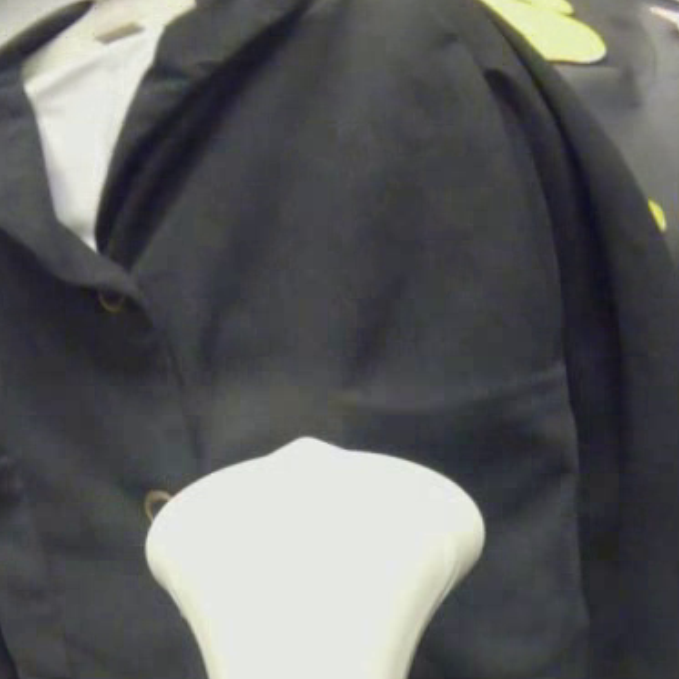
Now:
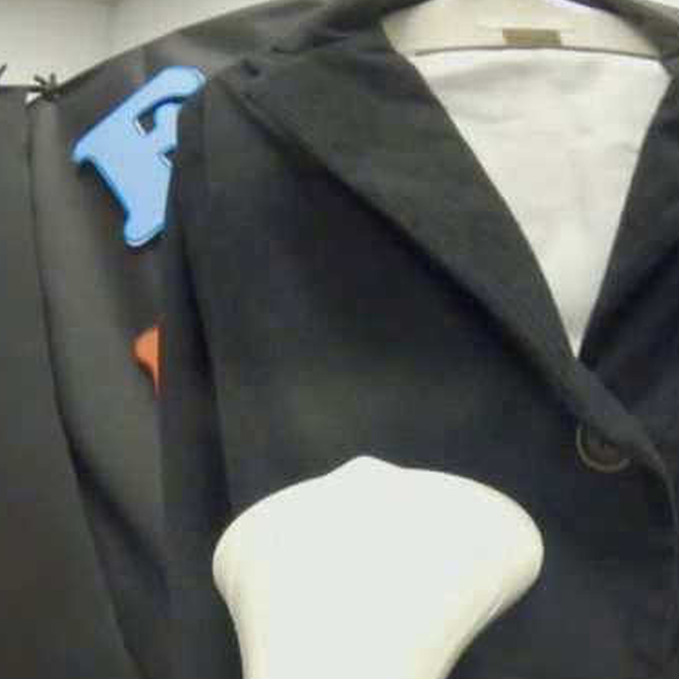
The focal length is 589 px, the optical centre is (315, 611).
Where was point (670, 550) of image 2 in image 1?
[168, 366]
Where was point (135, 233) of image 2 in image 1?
out of view
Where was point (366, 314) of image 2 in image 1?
out of view
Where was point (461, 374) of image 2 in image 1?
[18, 295]
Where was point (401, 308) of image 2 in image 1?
out of view
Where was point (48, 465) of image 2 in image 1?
out of view
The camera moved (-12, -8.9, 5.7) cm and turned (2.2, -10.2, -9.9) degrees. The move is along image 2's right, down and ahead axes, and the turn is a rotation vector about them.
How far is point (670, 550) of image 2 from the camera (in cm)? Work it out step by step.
In image 1: (168, 366)
Lens distortion: too large to triangulate
Depth ~ 17.0 cm
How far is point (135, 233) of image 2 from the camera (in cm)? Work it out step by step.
In image 1: out of view, so can't triangulate
Depth ~ 62.0 cm
